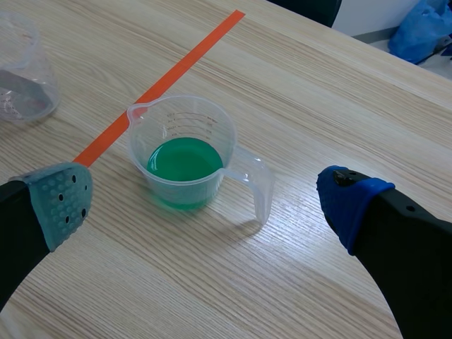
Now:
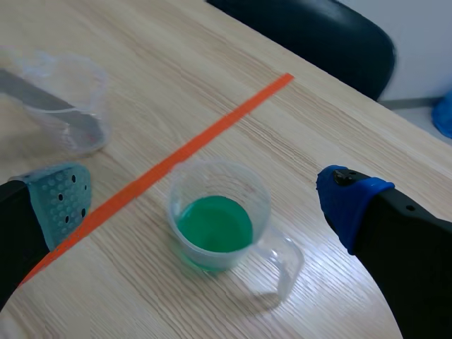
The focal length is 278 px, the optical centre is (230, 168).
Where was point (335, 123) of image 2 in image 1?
[291, 53]
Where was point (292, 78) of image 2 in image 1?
[243, 14]
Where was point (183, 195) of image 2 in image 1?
[145, 140]
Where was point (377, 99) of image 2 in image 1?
[332, 25]
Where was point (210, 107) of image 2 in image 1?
[161, 56]
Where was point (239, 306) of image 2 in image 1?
[221, 237]
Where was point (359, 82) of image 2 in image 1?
[310, 11]
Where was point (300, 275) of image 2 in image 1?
[276, 199]
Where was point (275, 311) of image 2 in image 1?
[257, 236]
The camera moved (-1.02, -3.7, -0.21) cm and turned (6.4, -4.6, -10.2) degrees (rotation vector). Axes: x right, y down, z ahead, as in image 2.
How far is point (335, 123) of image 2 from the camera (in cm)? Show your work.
Match in image 1: (291, 53)
Lens distortion: small
With the camera's turn undone = (291, 53) rotated by (-6.4, 4.6, 10.2) degrees = (329, 100)
Disparity in y = 100 - 123 = -23 px
Pixels from centre = 100 - 168 = -68 px
Depth = (focal length × move down - pixels from centre × move ahead) / disparity = (278 × (-3.7) - (-68) × (-0.21)) / (-23) = (-1028.6 - 14.28) / (-23) = -1042.88 / (-23) = 45.3 cm
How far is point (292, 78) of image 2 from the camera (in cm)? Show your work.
Match in image 1: (243, 14)
Lens distortion: small
With the camera's turn undone = (243, 14) rotated by (-6.4, 4.6, 10.2) degrees = (287, 57)
Disparity in y = 57 - 78 = -21 px
Pixels from centre = 57 - 168 = -111 px
Depth = (focal length × move down - pixels from centre × move ahead) / disparity = (278 × (-3.7) - (-111) × (-0.21)) / (-21) = (-1028.6 - 23.31) / (-21) = -1051.91 / (-21) = 50.1 cm
